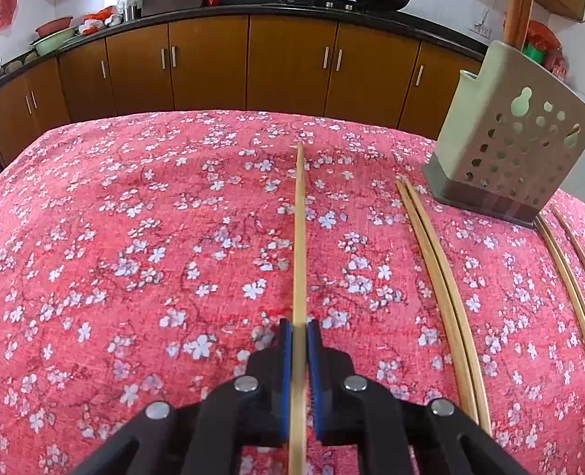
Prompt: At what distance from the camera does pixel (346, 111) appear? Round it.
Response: 127 cm

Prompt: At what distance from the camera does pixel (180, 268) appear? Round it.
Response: 14 cm

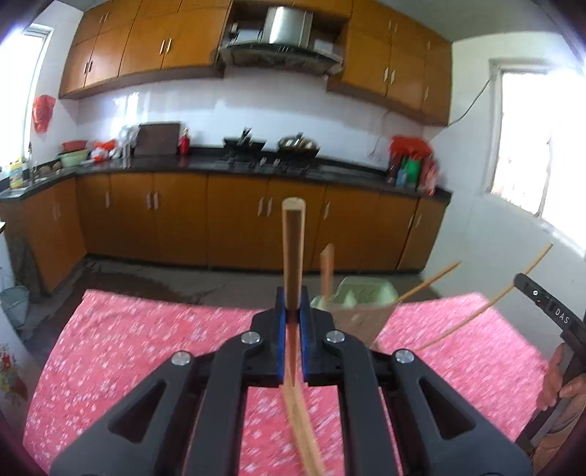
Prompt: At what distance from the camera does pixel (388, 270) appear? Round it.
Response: 183 cm

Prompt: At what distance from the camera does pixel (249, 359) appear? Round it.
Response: 7 cm

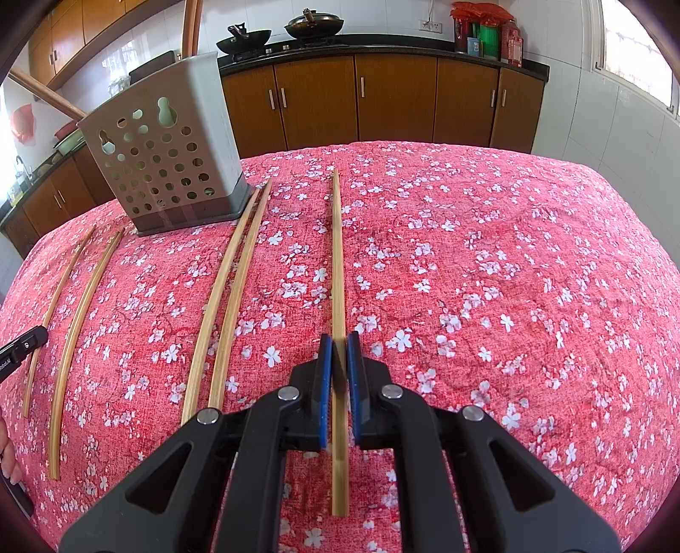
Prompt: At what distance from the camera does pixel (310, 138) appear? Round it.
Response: 123 cm

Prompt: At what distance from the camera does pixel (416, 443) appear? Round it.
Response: 5 cm

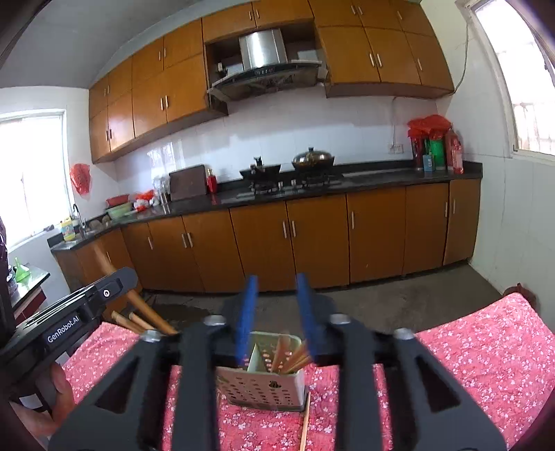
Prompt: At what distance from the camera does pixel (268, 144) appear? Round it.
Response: 178 cm

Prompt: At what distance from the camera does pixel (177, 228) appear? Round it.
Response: 150 cm

